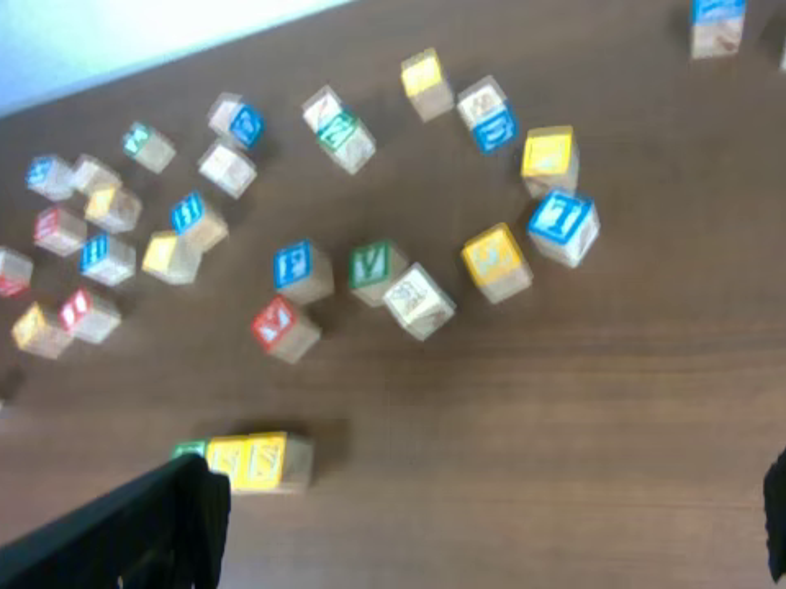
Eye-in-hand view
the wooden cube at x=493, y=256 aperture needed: 3.4 cm
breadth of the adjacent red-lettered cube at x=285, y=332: 4.2 cm
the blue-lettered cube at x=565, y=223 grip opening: 3.9 cm
